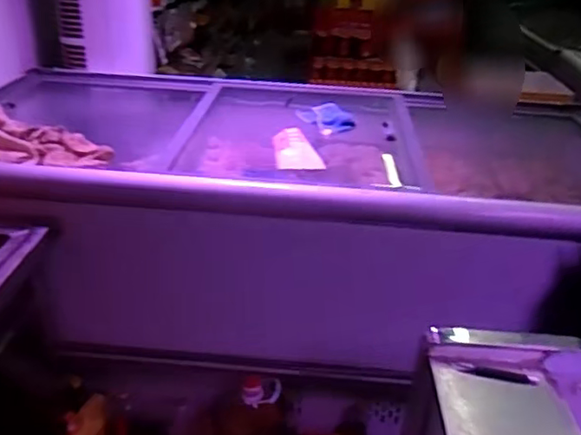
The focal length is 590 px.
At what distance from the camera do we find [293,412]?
1748 millimetres

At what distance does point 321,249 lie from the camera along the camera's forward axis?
165.7 cm

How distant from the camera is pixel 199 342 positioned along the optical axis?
5.527 ft

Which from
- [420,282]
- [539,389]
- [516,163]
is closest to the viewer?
[539,389]

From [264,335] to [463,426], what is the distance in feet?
2.870

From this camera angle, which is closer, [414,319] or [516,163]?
[414,319]

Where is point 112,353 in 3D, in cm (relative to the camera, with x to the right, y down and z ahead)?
(-49.1, 37.4, 162.7)

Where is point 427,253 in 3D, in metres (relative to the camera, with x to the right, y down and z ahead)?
(0.359, 0.094, 1.544)

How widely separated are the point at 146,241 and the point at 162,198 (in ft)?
0.419

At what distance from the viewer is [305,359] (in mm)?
1696

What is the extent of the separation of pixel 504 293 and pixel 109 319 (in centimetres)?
103.9

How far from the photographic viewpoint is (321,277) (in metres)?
1.667

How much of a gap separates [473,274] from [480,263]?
0.109ft

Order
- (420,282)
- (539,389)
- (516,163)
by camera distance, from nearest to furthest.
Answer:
1. (539,389)
2. (420,282)
3. (516,163)

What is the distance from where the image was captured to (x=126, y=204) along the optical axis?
62.83 inches

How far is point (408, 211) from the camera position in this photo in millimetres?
1558

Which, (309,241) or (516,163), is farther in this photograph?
(516,163)

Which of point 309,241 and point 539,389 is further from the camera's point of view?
point 309,241

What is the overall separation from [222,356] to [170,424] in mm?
242

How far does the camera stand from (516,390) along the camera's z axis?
965 mm

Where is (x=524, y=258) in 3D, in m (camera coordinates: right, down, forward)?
(0.551, 0.097, 1.392)

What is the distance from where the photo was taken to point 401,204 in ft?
5.113

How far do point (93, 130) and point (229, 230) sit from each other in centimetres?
109.6
